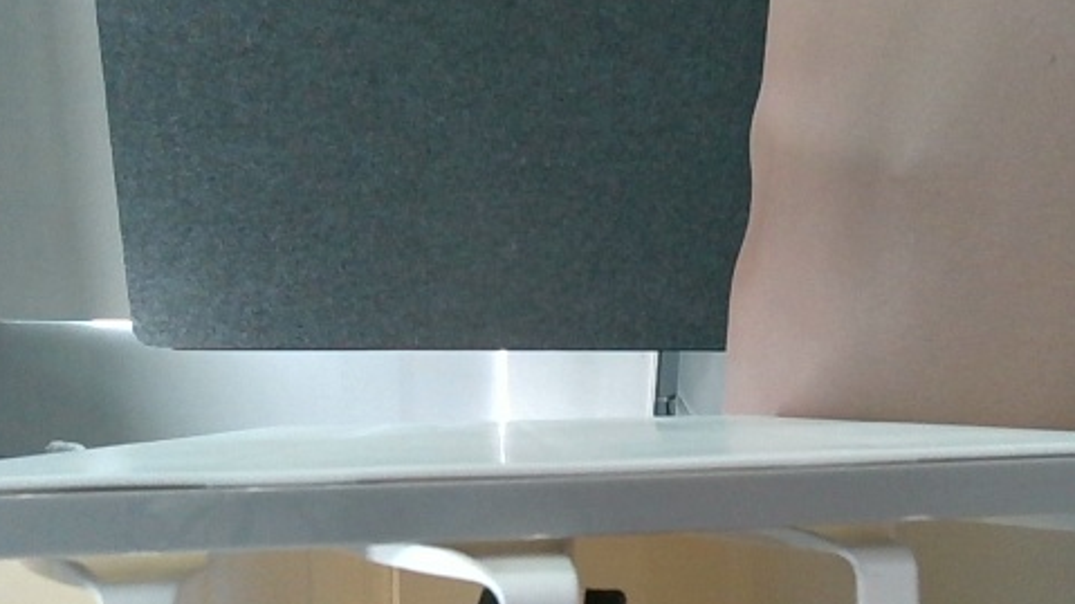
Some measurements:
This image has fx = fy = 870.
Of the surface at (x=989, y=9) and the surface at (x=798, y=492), the surface at (x=989, y=9) is lower.
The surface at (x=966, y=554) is three centimetres above the work surface.
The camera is seventeen centimetres above the work surface.
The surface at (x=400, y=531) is eighteen centimetres above the work surface.
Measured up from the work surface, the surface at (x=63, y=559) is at twenty-four centimetres.
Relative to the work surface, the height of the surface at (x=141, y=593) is twenty-two centimetres.
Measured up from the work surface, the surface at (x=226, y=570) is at twenty-two centimetres.
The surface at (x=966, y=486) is eight centimetres above the work surface.
